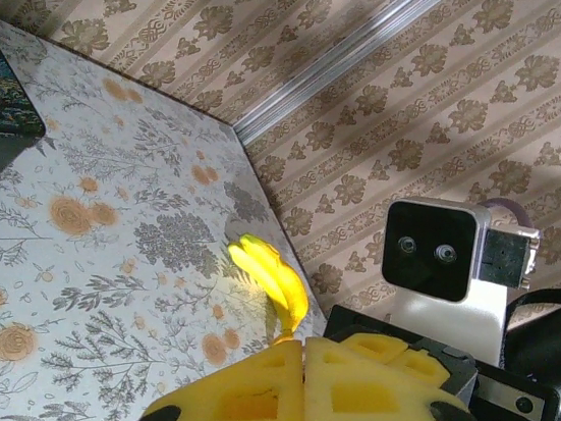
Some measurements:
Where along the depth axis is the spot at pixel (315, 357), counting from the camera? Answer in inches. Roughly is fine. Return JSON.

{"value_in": 3}

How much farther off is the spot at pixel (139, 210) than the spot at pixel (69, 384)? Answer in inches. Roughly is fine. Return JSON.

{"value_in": 7}

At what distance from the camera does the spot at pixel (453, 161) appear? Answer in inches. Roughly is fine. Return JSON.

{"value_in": 29}

